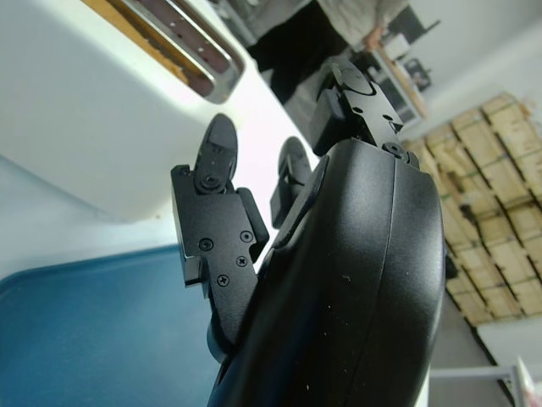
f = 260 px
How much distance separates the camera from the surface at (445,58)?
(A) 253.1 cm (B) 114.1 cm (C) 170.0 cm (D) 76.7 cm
(A) 253.1 cm

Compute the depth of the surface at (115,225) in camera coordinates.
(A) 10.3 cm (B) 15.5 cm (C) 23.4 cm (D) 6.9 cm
(C) 23.4 cm

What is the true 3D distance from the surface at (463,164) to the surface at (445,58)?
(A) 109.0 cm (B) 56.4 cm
(A) 109.0 cm

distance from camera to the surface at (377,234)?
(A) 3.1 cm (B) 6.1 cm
(B) 6.1 cm

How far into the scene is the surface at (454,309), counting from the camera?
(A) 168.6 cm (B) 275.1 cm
(B) 275.1 cm

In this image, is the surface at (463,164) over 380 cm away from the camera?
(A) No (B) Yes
(A) No

